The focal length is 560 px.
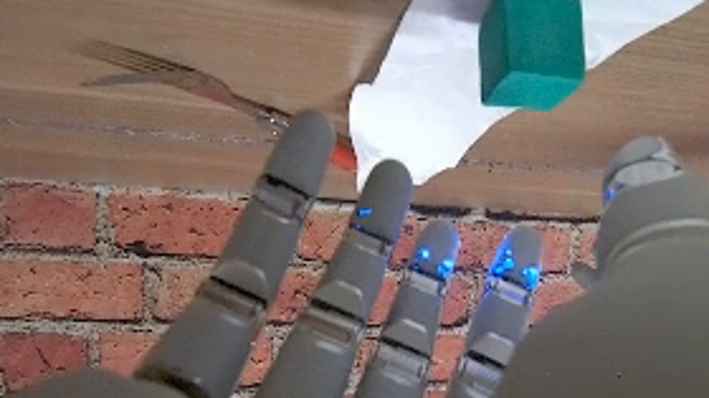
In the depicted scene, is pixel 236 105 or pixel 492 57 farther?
pixel 236 105

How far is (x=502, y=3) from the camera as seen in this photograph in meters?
0.181

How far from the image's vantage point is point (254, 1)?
20.6 centimetres

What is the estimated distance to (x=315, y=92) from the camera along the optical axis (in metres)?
0.295

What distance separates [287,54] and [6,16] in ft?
0.322

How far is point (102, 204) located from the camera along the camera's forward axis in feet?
2.081

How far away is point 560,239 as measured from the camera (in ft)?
2.484

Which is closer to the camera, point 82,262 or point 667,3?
point 667,3

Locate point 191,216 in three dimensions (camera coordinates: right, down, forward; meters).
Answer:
(-0.176, 0.023, 0.651)

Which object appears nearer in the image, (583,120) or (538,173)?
(583,120)

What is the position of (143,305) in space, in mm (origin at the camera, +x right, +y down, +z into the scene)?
(-227, 110, 630)

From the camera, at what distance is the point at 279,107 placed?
1.064 feet

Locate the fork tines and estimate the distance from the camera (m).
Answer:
(191, 77), 0.279 m

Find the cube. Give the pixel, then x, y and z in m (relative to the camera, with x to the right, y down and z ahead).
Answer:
(533, 49), at (0.055, -0.041, 0.177)

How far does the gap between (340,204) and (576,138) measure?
1.212 feet

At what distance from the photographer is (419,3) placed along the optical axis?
0.646 feet

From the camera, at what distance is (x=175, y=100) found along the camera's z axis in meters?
0.321

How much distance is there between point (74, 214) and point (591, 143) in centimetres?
51.6

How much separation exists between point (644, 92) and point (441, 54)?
0.108 meters
